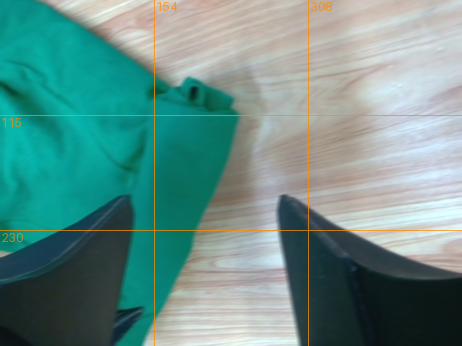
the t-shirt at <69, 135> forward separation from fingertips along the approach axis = 4 inches
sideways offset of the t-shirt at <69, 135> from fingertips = left by 4 inches
